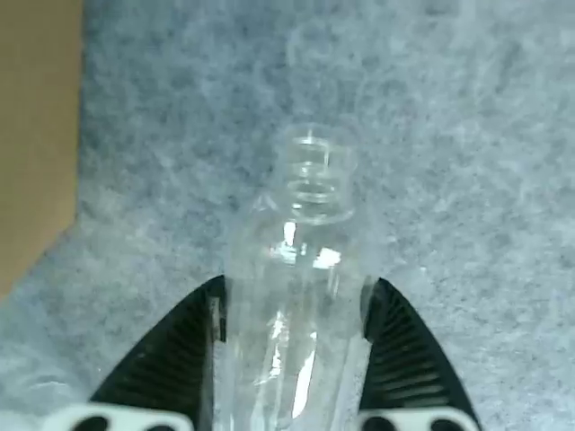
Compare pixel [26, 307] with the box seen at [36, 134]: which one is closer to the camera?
box seen at [36, 134]
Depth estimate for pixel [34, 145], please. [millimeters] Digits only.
91
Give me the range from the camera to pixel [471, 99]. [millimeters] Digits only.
103
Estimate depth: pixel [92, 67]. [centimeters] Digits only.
10.6
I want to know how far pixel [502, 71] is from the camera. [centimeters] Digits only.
9.9
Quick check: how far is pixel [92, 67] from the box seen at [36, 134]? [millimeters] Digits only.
26
